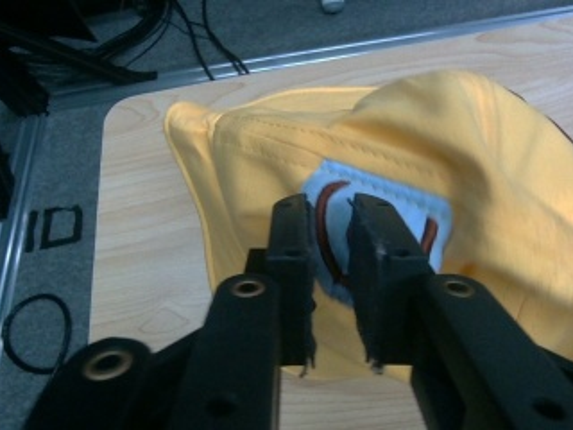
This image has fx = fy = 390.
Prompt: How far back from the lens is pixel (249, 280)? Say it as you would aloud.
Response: seven centimetres

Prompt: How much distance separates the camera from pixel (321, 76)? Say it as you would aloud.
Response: thirty-two centimetres

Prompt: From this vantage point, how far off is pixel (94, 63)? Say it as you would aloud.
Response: one hundred nine centimetres

